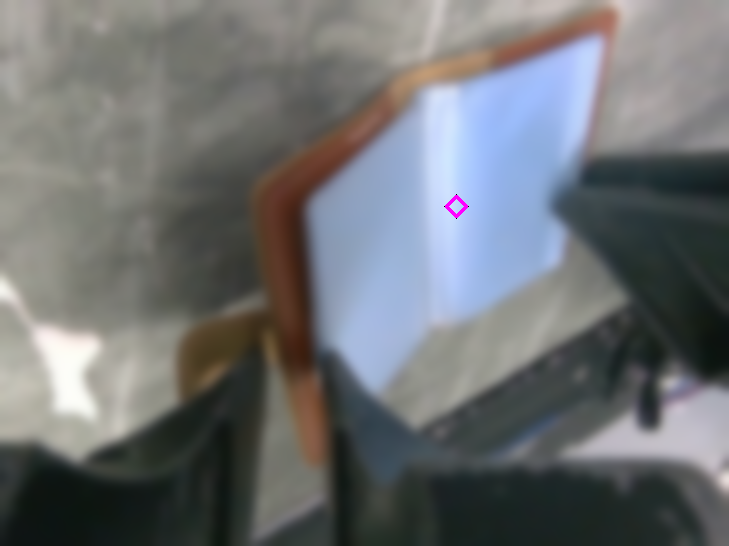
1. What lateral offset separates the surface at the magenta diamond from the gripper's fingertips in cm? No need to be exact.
5cm to the right
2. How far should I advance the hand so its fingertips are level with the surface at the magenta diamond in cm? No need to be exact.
5cm
